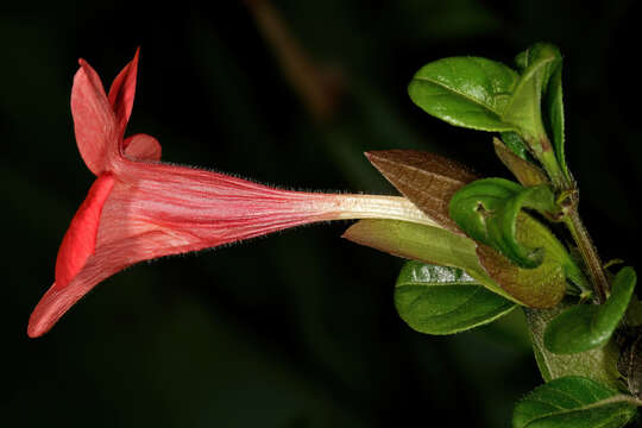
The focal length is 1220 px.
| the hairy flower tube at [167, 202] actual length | 3.9 centimetres |
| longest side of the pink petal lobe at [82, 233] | 1.3 centimetres |
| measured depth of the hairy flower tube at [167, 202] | 13.6 centimetres |
